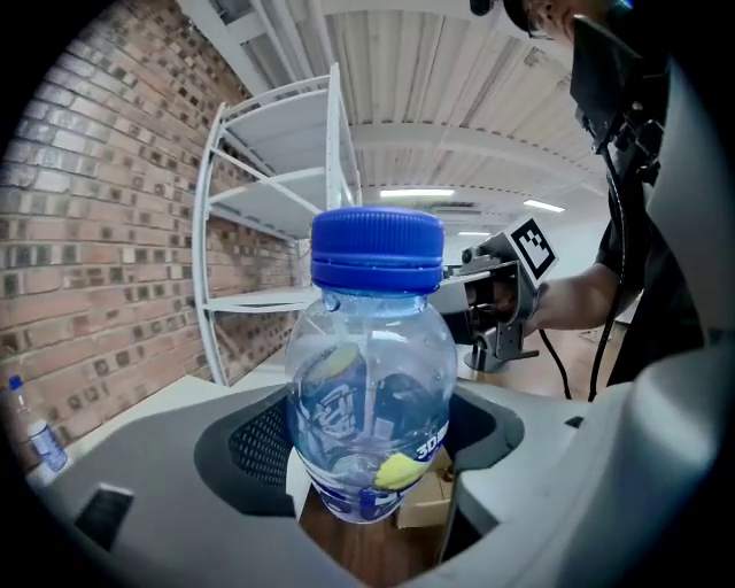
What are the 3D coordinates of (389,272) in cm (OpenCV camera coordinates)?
(0.9, -0.7, 6.5)

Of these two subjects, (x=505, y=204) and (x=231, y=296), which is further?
(x=505, y=204)

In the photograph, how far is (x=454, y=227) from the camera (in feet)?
16.384

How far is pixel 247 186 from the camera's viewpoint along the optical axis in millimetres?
521

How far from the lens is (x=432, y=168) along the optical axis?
8.526 feet

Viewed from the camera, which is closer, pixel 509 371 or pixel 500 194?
pixel 509 371

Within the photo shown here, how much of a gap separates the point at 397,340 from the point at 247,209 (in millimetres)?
964

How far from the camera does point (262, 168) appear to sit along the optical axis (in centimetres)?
88.9

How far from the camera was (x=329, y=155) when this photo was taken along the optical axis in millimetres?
449

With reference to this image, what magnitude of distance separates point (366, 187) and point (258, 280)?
10.630 feet

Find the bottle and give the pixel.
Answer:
(370, 391)

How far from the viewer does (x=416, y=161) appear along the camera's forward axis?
7.974ft

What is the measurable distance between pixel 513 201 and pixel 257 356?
17.913 ft

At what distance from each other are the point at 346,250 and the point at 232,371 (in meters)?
1.028

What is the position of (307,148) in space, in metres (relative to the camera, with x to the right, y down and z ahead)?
(-0.361, -0.857, 0.845)

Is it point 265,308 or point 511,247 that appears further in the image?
point 265,308

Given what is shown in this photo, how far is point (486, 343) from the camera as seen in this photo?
17.4 cm

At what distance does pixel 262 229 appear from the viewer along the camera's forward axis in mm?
955
